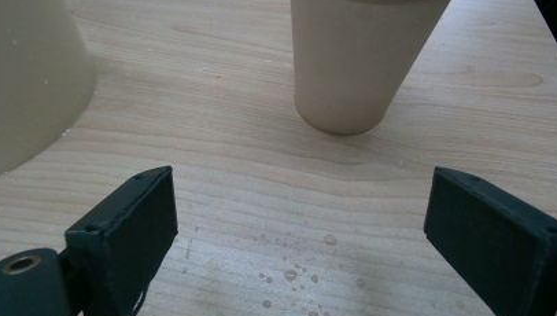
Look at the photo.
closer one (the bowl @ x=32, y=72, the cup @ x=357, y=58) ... The cup.
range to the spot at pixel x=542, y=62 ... 20.5 cm.
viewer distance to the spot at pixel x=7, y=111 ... 13.6 cm.
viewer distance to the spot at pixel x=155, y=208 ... 7.7 cm.
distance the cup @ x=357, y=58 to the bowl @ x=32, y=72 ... 14.9 cm.
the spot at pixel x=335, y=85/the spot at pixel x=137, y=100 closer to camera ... The spot at pixel x=335, y=85.
